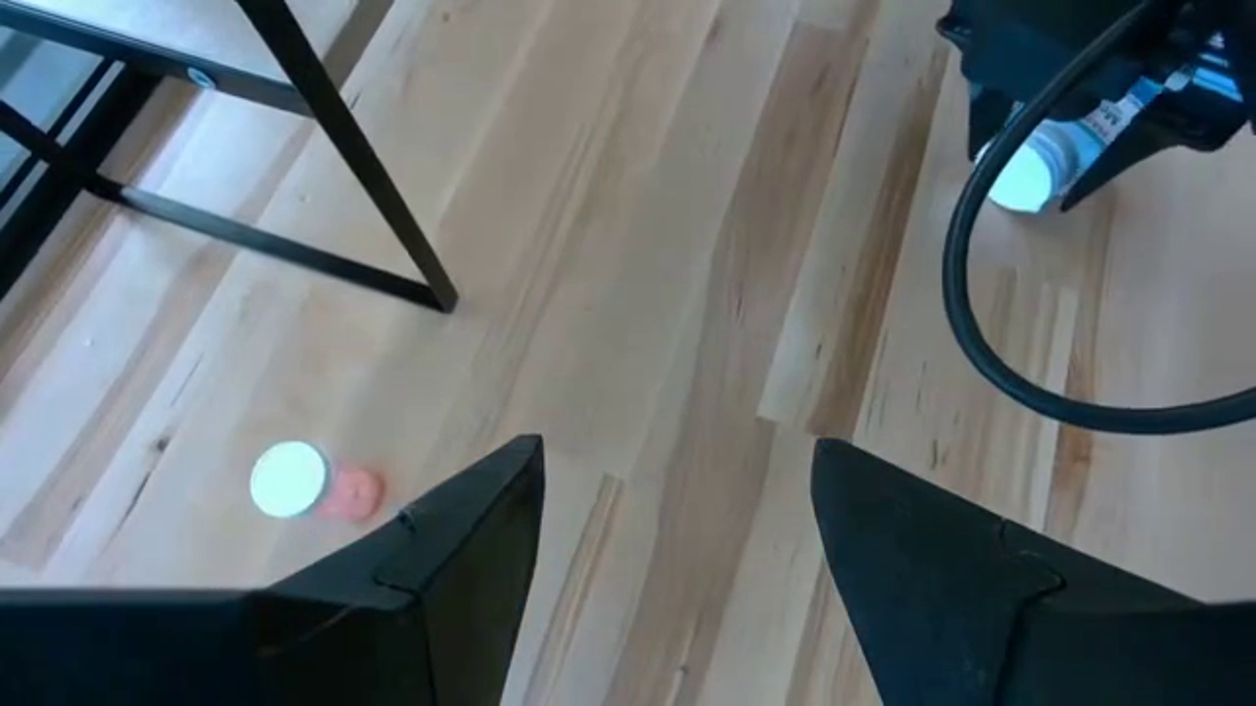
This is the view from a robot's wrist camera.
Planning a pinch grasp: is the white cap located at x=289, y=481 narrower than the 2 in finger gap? yes
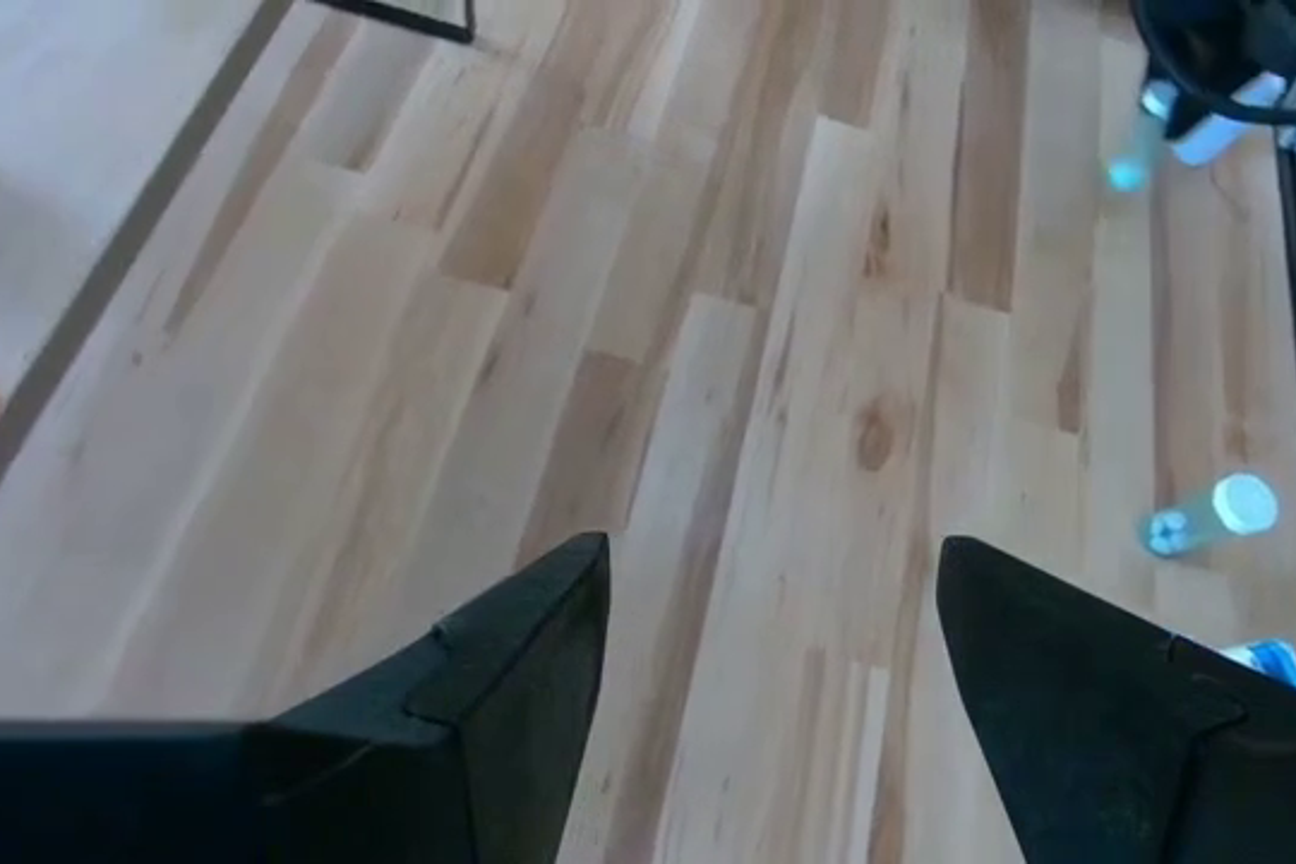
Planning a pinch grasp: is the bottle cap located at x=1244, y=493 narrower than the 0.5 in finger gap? no
